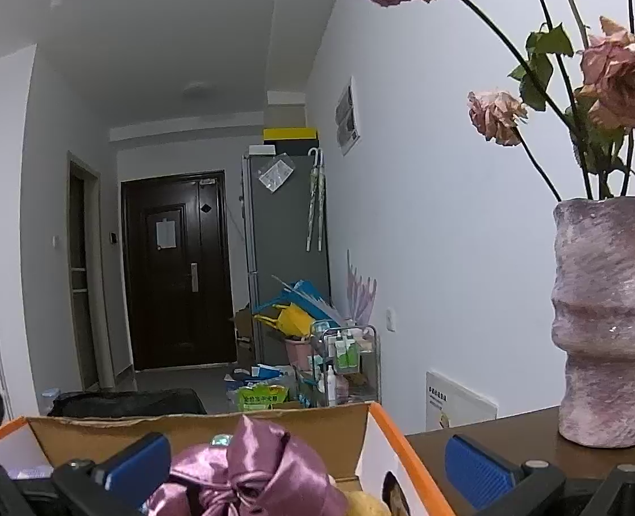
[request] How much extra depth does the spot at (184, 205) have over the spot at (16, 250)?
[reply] 239cm.
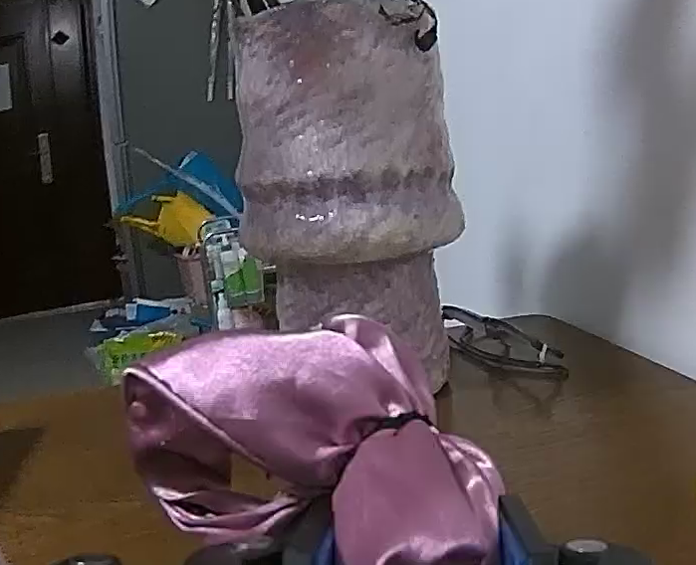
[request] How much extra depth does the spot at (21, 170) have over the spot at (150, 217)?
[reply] 163cm.
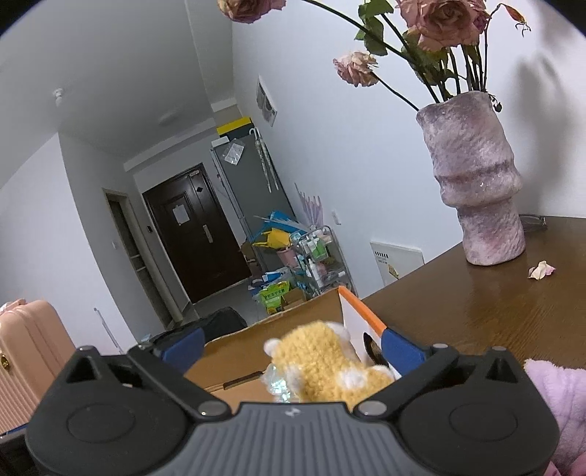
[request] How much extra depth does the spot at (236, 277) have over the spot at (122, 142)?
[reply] 160cm.
